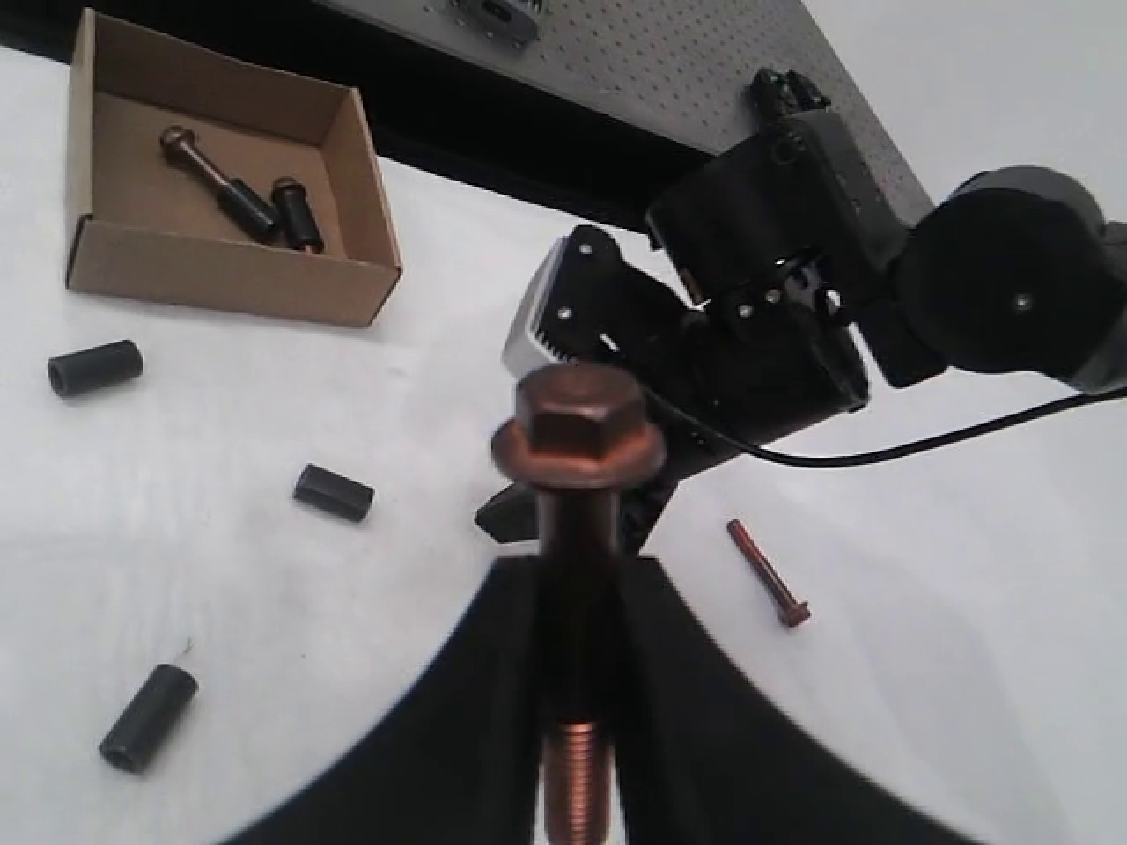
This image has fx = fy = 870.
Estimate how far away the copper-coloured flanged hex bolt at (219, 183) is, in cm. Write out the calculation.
True size: about 7.9 cm
Opposite edges: (164, 131), (274, 235)
Size in pixels = sqrt((274 - 164)^2 + (235 - 131)^2) = 151 px
Depth = focal length * true size / size in pixels = 870 * 7.9 / 151 = 45.5 cm
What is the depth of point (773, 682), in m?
0.49
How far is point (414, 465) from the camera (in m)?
0.45
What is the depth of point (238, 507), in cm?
38.5
